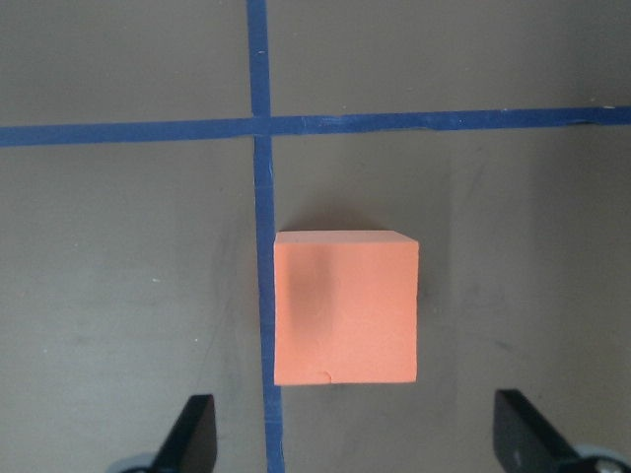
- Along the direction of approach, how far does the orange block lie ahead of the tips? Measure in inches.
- Roughly 1.3 in.
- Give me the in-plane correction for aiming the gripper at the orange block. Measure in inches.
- Move the gripper 0.0 in left and 1.4 in up.
